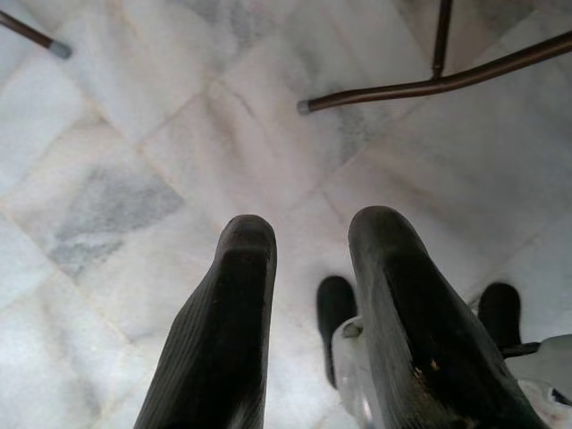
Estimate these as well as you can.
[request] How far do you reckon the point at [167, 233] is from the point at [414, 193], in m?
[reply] 0.458 m.
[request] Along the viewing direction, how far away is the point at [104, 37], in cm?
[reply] 67.8 cm.
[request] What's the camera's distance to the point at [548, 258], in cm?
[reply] 66.0 cm.
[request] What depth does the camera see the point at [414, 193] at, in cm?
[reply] 66.7 cm.
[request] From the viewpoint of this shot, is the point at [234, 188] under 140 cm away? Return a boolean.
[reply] True
